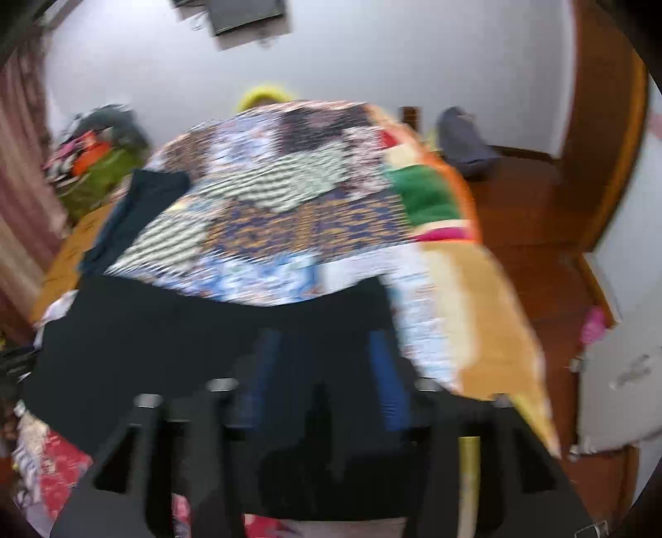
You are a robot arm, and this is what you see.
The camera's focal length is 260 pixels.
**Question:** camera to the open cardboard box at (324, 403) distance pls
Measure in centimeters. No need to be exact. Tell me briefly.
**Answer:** This photo doesn't show any open cardboard box.

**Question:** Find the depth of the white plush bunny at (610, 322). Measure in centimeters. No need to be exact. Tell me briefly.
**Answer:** This photo doesn't show any white plush bunny.

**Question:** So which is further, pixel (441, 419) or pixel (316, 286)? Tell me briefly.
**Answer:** Pixel (316, 286) is deeper.

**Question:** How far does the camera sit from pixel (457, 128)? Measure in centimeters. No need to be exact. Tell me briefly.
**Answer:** 113 cm or so.

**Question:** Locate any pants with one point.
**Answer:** (165, 331)

